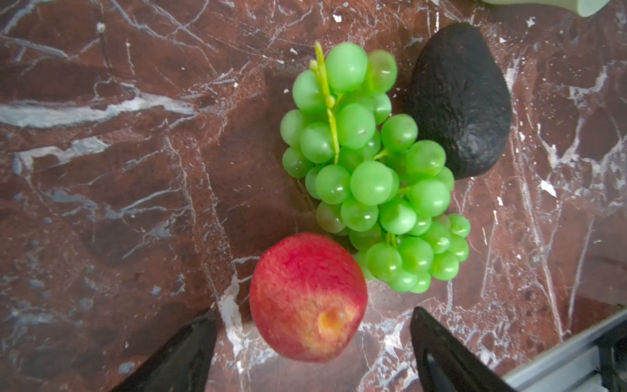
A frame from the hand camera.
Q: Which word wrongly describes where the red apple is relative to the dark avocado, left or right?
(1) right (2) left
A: 1
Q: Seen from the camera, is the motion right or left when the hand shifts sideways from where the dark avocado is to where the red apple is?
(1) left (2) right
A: 1
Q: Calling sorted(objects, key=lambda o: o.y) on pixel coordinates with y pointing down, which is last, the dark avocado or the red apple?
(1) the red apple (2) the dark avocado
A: 1
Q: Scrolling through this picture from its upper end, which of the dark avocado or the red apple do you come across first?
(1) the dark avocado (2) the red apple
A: 1
